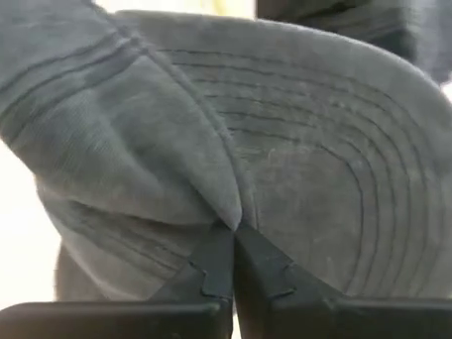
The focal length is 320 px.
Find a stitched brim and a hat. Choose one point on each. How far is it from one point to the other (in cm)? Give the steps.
Stitched brim: at (353, 143), depth ≈ 10.9 cm
Hat: at (342, 165), depth ≈ 11.0 cm
Gap in the image plane ≈ 0.8 cm
Depth gap = 11.0 - 10.9 = 0.1 cm
Straight-line distance = sqrt(gap in the image plane^2 + depth gap^2) = sqrt(0.8^2 + 0.1^2) = 0.8 cm
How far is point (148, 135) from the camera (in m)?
0.10
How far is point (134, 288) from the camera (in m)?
0.12
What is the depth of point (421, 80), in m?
0.10
